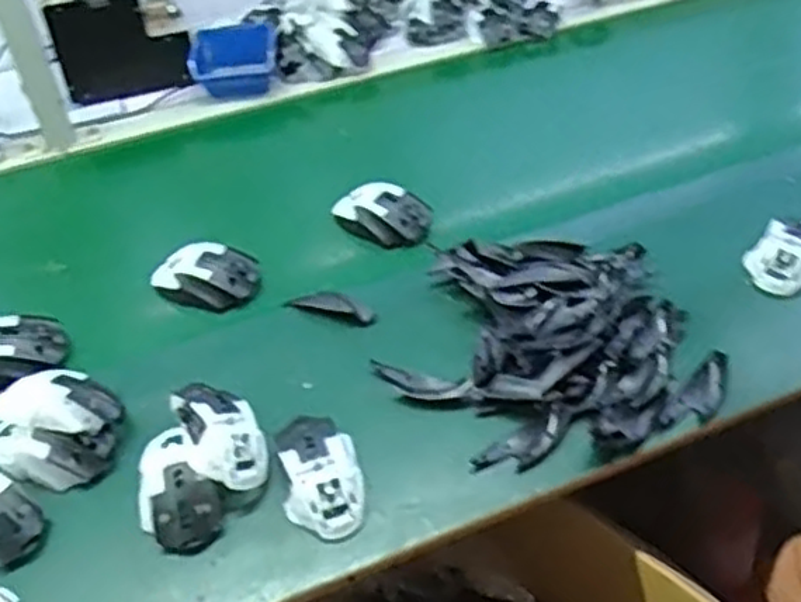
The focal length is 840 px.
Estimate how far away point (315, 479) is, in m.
0.700
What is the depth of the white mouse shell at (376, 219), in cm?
96.5
